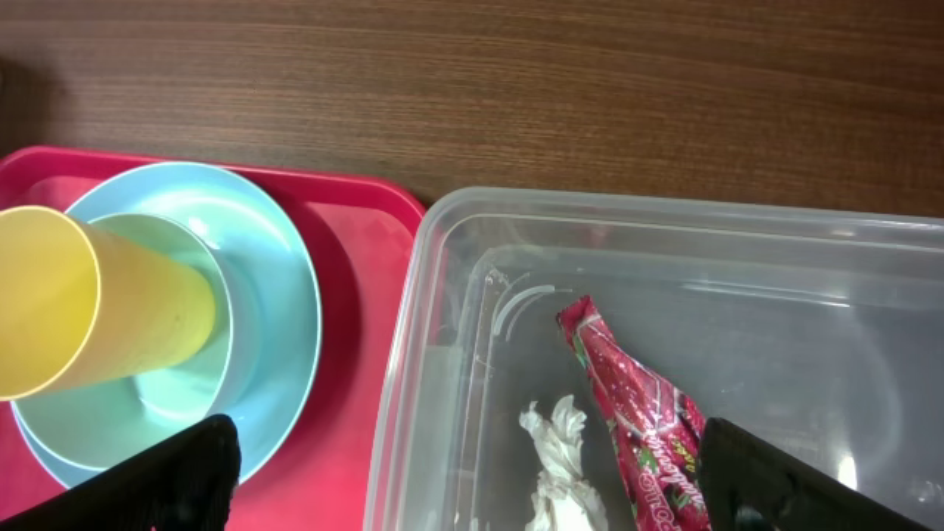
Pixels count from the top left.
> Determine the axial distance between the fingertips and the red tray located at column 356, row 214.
18.0 centimeters
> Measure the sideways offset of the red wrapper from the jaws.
right by 8.3 centimeters
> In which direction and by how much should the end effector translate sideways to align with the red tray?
left by 6.3 centimeters
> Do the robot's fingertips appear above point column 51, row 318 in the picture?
no
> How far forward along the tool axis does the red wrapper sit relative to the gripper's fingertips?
9.4 centimeters
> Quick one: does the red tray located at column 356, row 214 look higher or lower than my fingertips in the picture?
higher
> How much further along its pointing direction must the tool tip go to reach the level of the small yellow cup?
8.4 centimeters
